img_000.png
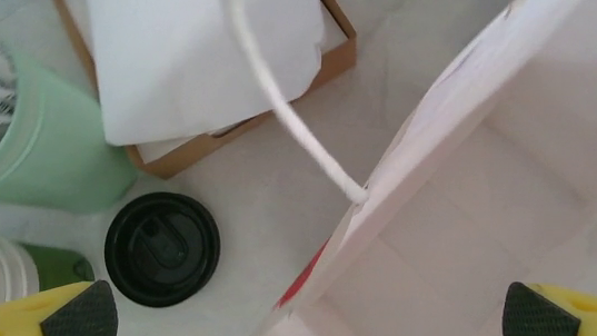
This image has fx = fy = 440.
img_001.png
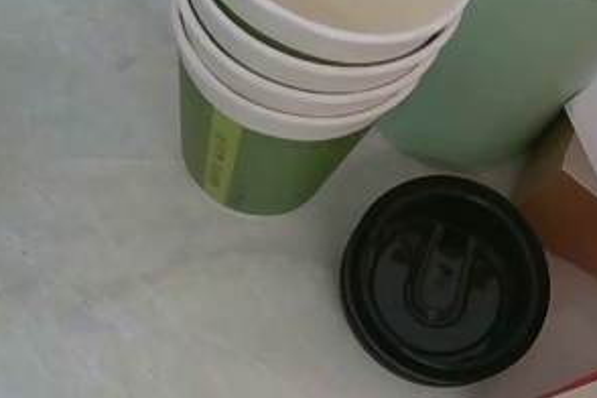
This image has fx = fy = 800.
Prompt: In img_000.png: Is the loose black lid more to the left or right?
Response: Left.

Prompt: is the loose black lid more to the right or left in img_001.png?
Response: Right.

